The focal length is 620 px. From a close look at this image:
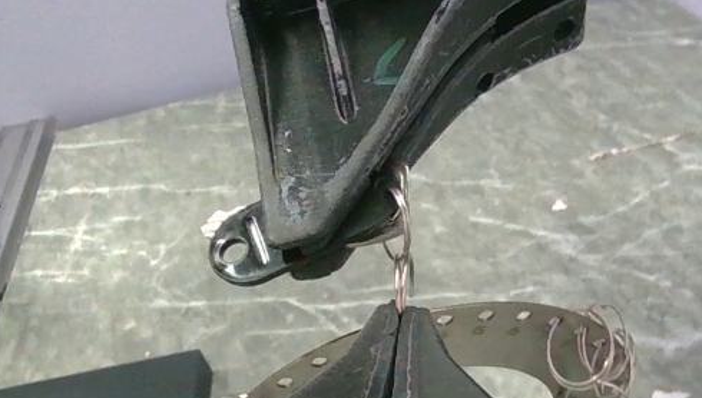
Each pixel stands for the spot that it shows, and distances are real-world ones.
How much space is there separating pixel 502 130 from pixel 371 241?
435 mm

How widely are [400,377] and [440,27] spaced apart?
95 millimetres

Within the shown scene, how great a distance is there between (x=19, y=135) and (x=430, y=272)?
1.667 ft

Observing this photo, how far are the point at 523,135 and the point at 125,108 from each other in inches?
17.76

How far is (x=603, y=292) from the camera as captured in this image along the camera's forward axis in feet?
1.29

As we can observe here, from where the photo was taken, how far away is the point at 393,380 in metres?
0.10

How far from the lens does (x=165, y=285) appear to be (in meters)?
0.49

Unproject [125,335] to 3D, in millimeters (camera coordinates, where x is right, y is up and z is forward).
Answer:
(-158, -98, 457)

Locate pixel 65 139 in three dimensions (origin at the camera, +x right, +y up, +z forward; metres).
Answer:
(-0.298, 0.061, 0.701)

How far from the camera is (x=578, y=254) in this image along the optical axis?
42.5 cm

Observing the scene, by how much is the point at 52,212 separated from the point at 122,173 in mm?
69

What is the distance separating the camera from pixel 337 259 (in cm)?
14.8

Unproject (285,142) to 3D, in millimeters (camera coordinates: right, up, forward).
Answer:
(-15, 14, 157)

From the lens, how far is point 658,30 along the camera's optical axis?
2.128ft

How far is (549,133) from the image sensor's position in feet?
1.78

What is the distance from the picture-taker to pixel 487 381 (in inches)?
14.15

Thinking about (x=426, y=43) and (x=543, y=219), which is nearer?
(x=426, y=43)

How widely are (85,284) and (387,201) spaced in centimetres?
42.3

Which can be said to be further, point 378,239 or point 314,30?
point 314,30

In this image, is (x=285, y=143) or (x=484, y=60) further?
(x=484, y=60)

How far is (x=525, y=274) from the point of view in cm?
42.1

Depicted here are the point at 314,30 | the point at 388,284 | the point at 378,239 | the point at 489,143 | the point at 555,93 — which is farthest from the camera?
the point at 555,93

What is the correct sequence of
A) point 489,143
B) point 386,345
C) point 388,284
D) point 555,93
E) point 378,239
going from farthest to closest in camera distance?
point 555,93
point 489,143
point 388,284
point 378,239
point 386,345
